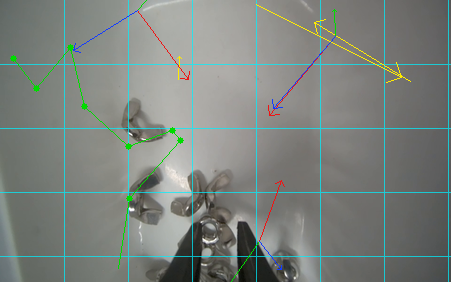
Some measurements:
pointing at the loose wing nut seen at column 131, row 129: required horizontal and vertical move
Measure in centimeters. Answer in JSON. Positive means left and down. {"left_cm": 6.6, "down_cm": -4.4}
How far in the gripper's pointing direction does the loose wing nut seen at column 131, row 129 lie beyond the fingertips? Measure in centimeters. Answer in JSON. {"value_cm": 4.3}
